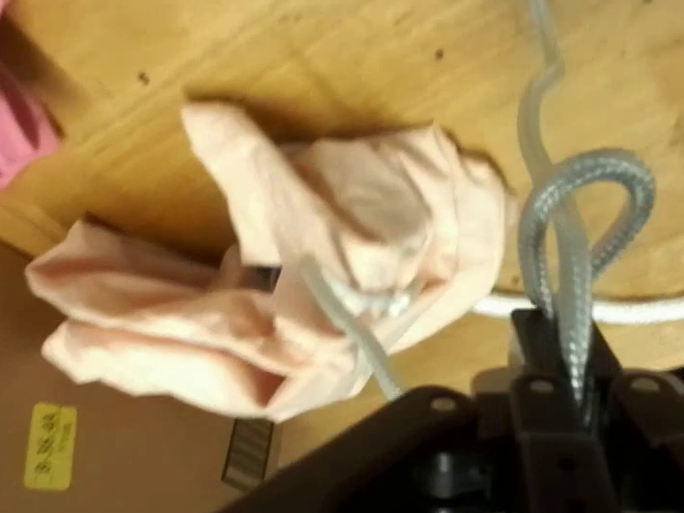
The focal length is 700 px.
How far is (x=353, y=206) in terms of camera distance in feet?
1.045

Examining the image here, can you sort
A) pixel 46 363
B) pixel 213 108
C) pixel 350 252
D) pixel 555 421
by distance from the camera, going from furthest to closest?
pixel 46 363
pixel 213 108
pixel 350 252
pixel 555 421

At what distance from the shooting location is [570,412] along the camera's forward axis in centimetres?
11.7

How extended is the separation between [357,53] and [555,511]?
0.903ft

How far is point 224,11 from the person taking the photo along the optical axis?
0.322 meters

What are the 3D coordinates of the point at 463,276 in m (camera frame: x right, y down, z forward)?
(0.070, 0.011, 0.395)

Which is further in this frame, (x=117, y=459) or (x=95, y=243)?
(x=117, y=459)

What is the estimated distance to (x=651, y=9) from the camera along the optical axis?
290mm

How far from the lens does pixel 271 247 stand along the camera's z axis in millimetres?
360

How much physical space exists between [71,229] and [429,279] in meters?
0.224

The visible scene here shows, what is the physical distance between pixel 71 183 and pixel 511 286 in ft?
0.885

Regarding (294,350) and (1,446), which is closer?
(294,350)

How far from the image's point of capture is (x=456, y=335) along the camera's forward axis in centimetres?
49.5

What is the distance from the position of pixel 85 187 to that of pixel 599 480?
383mm

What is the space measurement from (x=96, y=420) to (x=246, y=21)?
0.267 meters

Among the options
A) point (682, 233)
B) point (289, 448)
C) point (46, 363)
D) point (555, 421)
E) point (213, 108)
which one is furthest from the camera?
point (289, 448)

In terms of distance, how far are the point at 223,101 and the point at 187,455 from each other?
253 millimetres

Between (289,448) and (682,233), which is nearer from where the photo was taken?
(682,233)

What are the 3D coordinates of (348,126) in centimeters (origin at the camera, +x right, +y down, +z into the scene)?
(0.4, -6.7, 36.2)

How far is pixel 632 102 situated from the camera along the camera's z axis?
327mm

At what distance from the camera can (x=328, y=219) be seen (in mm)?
312

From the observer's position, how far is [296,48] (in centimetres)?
33.2

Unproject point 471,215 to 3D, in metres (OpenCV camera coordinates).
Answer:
(0.069, -0.022, 0.370)
